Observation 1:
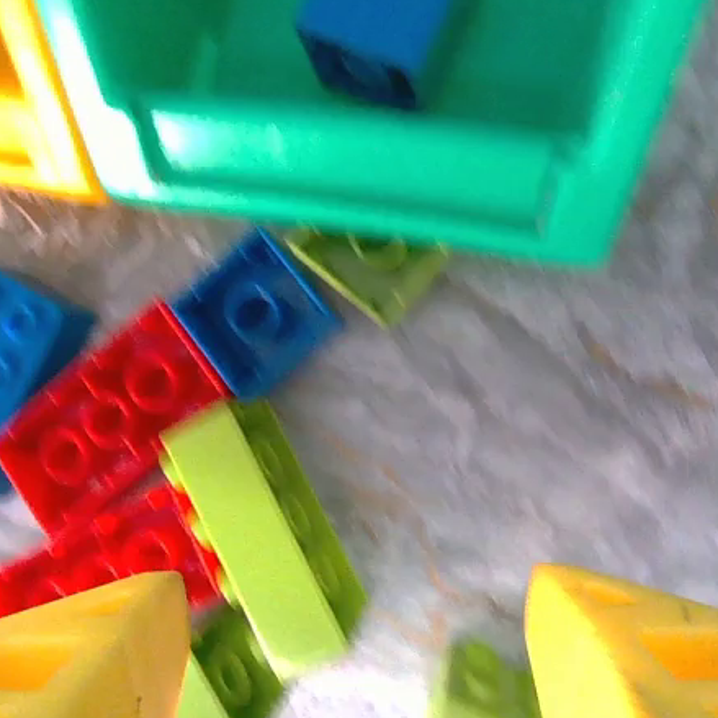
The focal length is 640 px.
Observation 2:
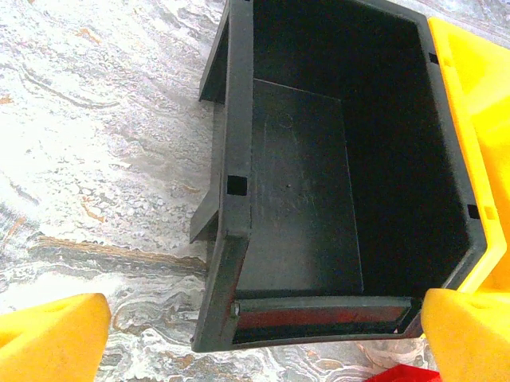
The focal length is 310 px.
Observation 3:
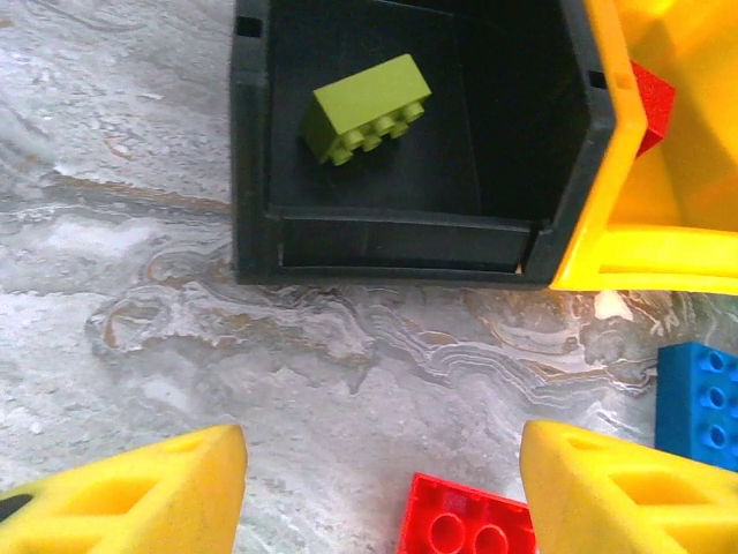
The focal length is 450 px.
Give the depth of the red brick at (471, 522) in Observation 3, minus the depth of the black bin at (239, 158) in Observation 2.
4.4cm
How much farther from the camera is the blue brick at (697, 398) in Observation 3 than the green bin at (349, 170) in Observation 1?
5.3cm
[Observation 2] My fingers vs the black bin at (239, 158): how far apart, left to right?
0.8cm to the left
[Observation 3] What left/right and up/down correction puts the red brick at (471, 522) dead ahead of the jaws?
3.1cm to the right / 6.9cm down
